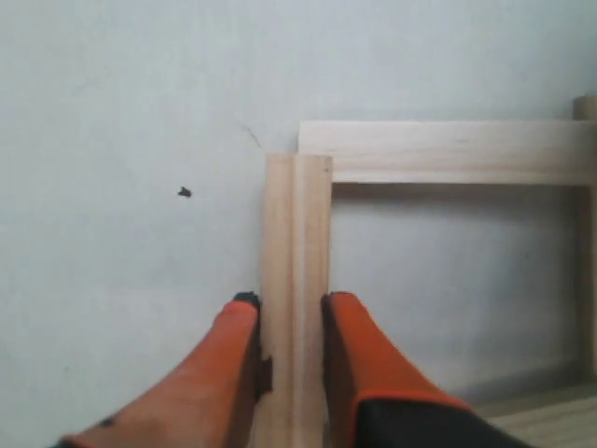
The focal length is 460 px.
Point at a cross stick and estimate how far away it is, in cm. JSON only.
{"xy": [449, 152], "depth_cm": 12.4}
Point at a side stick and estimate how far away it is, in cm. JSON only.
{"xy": [297, 215], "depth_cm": 11.1}
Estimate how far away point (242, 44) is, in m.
0.136
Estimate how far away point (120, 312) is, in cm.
14.1
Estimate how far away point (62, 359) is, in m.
0.142
